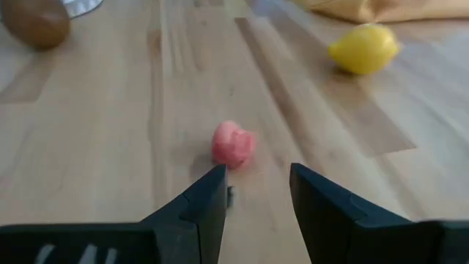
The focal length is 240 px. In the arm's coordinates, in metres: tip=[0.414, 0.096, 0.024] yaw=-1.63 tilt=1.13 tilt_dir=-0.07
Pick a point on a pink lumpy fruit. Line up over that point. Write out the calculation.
Pink lumpy fruit: at (233, 140)
Going straight down, the gripper lands at: (256, 212)
Offset right in the image ≈ -0.015 m
Offset up in the image ≈ 0.032 m
Image right, in the arm's axes = (cos(yaw), sin(yaw)) = (cos(-1.63), sin(-1.63)) = (-0.059, -0.998)
Image up, in the arm's axes = (-sin(yaw), cos(yaw)) = (0.998, -0.059)
Move = offset right * image right + offset up * image up = -0.015 * (-0.059, -0.998) + 0.032 * (0.998, -0.059) = (0.033, 0.013) m
New position = tip + move = (0.414, 0.096) + (0.033, 0.013) = (0.447, 0.109) m
Distance to move = sqrt(0.033^2 + 0.013^2) = 0.035 m
Lined up before moving (within 0.02 m)? 0.035 >= 0.02, so no
